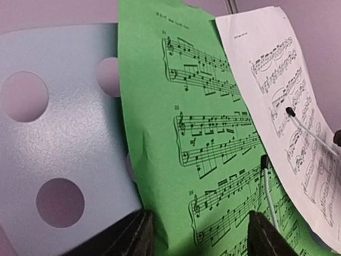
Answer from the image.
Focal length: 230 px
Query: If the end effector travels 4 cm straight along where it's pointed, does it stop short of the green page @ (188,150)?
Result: Nope
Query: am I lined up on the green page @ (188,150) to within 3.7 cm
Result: Yep
